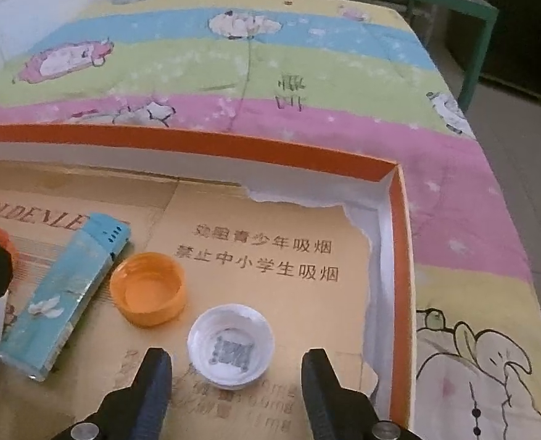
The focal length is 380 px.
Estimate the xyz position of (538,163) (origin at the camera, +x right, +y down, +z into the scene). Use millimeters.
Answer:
(1049, -249, 1213)

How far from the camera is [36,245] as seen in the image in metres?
0.167

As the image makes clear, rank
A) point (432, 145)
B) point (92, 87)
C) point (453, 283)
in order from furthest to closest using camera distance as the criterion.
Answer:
point (92, 87) → point (432, 145) → point (453, 283)

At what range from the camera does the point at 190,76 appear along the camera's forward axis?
298 millimetres

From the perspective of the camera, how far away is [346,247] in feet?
0.570

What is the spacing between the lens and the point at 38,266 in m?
0.157

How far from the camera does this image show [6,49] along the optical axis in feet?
1.201

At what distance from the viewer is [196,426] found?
0.116m

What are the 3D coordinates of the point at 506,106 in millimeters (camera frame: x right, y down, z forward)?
(1124, -562, 1503)

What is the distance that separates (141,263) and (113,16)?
1.501 feet

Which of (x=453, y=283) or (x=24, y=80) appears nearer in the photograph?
(x=453, y=283)

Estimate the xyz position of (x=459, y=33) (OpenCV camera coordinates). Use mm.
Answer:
(1026, -1019, 1694)

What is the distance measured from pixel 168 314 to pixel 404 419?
93mm

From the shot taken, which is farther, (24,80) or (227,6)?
(227,6)

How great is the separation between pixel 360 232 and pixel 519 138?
5.096ft

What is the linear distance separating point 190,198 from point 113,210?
0.135 feet

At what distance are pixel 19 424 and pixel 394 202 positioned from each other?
185mm

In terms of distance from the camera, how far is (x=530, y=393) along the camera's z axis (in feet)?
0.433

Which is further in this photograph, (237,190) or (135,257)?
(237,190)

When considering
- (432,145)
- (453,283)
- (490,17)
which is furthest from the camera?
(490,17)

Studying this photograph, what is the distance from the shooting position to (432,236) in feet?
0.629

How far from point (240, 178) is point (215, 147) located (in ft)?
0.067

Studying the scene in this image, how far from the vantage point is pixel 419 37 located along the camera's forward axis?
1766 millimetres
